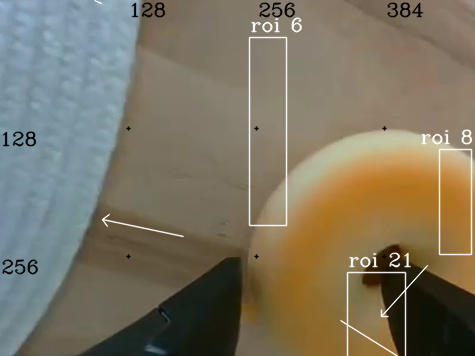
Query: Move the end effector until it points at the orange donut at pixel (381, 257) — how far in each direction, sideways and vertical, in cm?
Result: 1.7 cm right, 0.5 cm up
